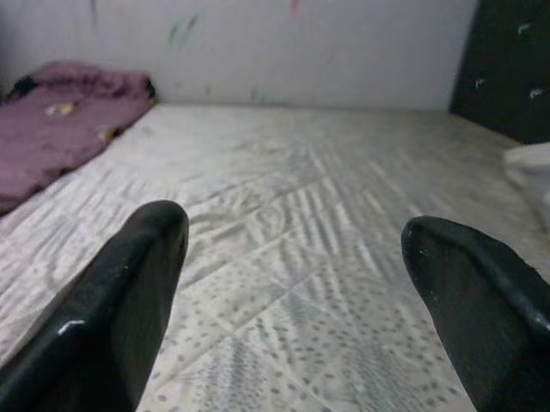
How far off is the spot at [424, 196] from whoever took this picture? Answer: 0.727 m
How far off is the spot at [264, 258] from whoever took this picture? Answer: 0.503 m
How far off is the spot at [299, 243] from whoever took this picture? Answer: 0.544 m
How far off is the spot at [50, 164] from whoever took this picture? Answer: 0.720 m
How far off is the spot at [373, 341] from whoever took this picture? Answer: 0.379 m
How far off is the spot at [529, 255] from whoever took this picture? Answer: 0.549 m
